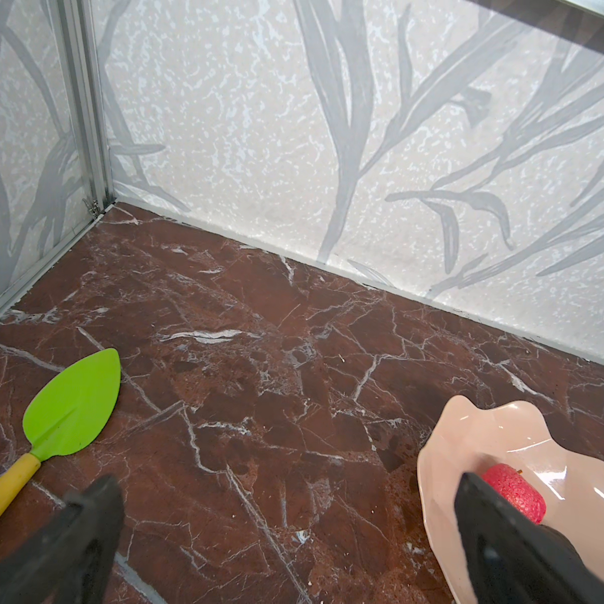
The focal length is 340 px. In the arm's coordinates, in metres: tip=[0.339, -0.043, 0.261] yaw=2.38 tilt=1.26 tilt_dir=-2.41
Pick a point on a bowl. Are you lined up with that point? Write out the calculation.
Bowl: pixel (478, 439)
Where the gripper would land if lowered straight down: below the picture
Offset right in the picture ≈ 0.284 m
Offset up in the picture ≈ 0.137 m
Picture right, in the arm's axes = (cos(yaw), sin(yaw)) = (cos(2.38), sin(2.38)) = (-0.724, 0.690)
Picture up, in the arm's axes = (-sin(yaw), cos(yaw)) = (-0.690, -0.724)
Move = offset right × picture right + offset up × picture up = 0.284 × (-0.724, 0.690) + 0.137 × (-0.690, -0.724) = (-0.300, 0.097) m
Target = tip + move = (0.339, -0.043) + (-0.300, 0.097) = (0.039, 0.054) m
Distance to move = √((-0.300)² + 0.097²) = 0.315 m
Lined up (within 0.02 m)? 0.315 ≥ 0.02, so no
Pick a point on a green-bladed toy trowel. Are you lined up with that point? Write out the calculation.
Green-bladed toy trowel: pixel (66, 416)
Where the gripper would land if lowered straight down: below the picture
Offset right in the picture ≈ -0.150 m
Offset up in the picture ≈ 0.126 m
Picture right, in the arm's axes = (cos(yaw), sin(yaw)) = (cos(2.38), sin(2.38)) = (-0.724, 0.690)
Picture up, in the arm's axes = (-sin(yaw), cos(yaw)) = (-0.690, -0.724)
Move = offset right × picture right + offset up × picture up = -0.150 × (-0.724, 0.690) + 0.126 × (-0.690, -0.724) = (0.022, -0.195) m
Target = tip + move = (0.339, -0.043) + (0.022, -0.195) = (0.361, -0.238) m
Distance to move = √(0.022² + (-0.195)²) = 0.196 m
Lined up (within 0.02 m)? 0.196 ≥ 0.02, so no
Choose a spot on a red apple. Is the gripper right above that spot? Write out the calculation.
Red apple: pixel (502, 476)
Where the gripper would land if lowered straight down: below the picture
Offset right in the picture ≈ 0.279 m
Offset up in the picture ≈ 0.092 m
Picture right, in the arm's axes = (cos(yaw), sin(yaw)) = (cos(2.38), sin(2.38)) = (-0.724, 0.690)
Picture up, in the arm's axes = (-sin(yaw), cos(yaw)) = (-0.690, -0.724)
Move = offset right × picture right + offset up × picture up = 0.279 × (-0.724, 0.690) + 0.092 × (-0.690, -0.724) = (-0.265, 0.126) m
Target = tip + move = (0.339, -0.043) + (-0.265, 0.126) = (0.074, 0.083) m
Distance to move = √((-0.265)² + 0.126²) = 0.293 m
Lined up (within 0.02 m)? 0.293 ≥ 0.02, so no
